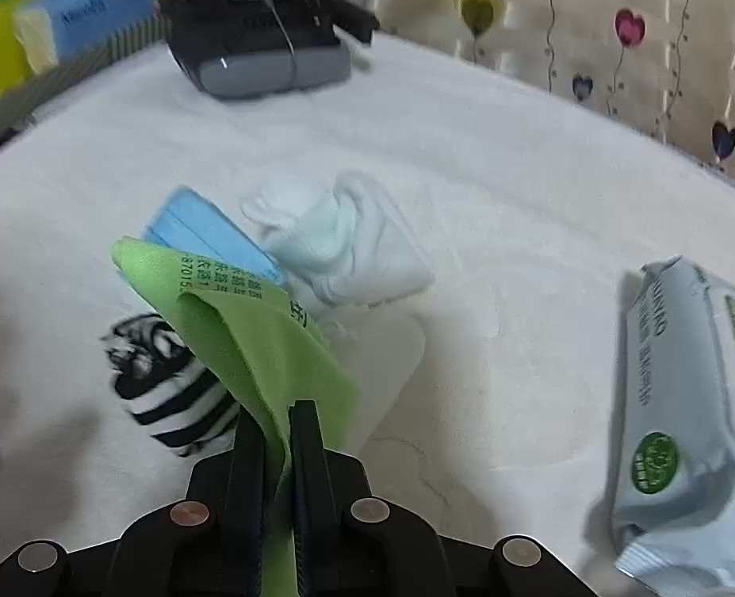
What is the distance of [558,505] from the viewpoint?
6.91 inches

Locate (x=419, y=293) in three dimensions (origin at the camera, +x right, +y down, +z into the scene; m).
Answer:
(0.025, -0.002, 0.236)

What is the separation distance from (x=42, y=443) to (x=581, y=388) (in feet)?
0.777

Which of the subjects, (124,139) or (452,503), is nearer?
(452,503)

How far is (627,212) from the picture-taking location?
312 millimetres

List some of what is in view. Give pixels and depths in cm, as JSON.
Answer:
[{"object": "pale rolled white sock", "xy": [346, 246], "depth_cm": 18.2}]

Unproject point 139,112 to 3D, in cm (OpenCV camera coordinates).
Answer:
(-16.7, -14.3, 32.1)

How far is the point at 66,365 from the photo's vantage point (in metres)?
0.182

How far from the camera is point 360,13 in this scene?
13.31 inches

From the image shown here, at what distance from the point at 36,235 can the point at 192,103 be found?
164mm

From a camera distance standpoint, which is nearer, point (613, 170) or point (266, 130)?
point (266, 130)

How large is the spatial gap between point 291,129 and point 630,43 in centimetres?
47.2

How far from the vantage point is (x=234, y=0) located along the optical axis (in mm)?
311

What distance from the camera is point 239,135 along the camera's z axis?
30.8cm

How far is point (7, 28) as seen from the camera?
31.4 cm

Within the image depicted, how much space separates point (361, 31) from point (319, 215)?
237 millimetres

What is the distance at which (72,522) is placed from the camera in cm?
14.1

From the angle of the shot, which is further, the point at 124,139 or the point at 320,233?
the point at 124,139
